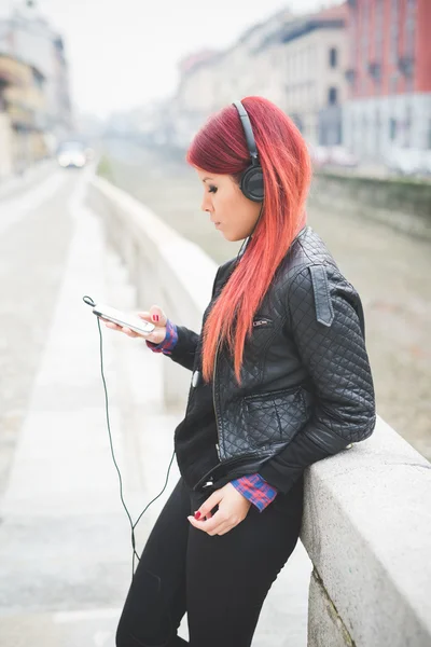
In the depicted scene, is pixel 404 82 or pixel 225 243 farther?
pixel 404 82

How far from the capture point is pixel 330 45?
4784 centimetres

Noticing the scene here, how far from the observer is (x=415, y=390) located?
23.1 ft

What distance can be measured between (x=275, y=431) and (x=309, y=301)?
32cm

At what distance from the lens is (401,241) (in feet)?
56.3

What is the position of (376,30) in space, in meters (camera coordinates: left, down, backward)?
(-8.43, -15.31, -36.53)

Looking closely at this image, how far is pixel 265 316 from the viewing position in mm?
1580

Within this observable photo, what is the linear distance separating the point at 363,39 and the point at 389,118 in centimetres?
549

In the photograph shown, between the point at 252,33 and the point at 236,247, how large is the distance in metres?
59.2

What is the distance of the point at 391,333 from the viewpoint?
31.2 ft

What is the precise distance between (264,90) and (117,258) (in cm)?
5309

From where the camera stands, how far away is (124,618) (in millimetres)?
1888

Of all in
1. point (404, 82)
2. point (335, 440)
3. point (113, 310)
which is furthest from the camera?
point (404, 82)

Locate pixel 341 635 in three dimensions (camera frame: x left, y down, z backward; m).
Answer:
(-0.27, 0.67, -1.51)

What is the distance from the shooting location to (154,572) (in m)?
1.88

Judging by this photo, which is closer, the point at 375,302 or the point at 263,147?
the point at 263,147

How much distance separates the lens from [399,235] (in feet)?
58.5

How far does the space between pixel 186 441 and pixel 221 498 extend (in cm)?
24

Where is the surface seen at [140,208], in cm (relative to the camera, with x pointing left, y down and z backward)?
(108, -166, -1010)

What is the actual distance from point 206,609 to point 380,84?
3910 cm

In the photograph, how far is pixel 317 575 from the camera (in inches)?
66.1

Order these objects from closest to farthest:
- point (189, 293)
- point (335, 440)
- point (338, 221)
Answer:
point (335, 440) → point (189, 293) → point (338, 221)

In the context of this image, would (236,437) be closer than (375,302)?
Yes
